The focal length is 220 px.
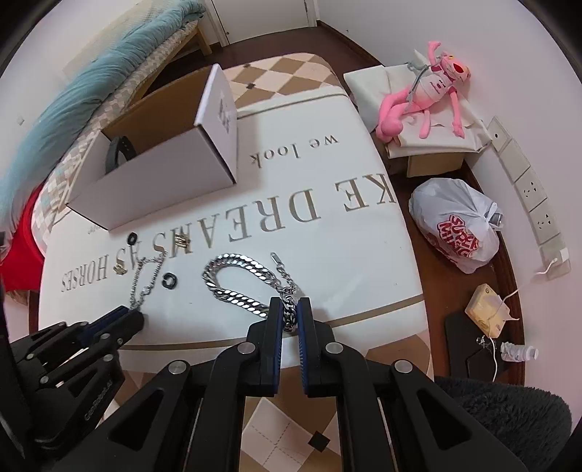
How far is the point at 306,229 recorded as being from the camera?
0.528ft

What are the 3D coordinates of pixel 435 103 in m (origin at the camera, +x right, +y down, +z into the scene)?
(0.456, -0.447, 0.479)

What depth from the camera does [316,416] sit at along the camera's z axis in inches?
4.54

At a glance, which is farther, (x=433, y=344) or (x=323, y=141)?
(x=433, y=344)

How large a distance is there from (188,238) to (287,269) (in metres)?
0.090

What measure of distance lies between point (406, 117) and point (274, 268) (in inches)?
24.69

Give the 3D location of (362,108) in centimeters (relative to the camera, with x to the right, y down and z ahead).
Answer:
(23.2, -44.3, 58.8)

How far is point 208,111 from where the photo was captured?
0.133 m

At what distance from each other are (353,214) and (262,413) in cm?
15.6

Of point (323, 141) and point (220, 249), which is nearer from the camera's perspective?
point (220, 249)

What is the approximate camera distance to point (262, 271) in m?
0.156

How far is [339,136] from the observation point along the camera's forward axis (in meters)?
0.188

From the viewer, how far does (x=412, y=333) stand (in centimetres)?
12.4

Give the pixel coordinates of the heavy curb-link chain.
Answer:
[236, 287]

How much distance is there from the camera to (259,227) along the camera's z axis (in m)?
0.168

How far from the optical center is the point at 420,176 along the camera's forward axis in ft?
1.998

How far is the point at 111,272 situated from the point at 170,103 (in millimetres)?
199

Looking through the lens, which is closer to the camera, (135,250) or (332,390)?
(332,390)
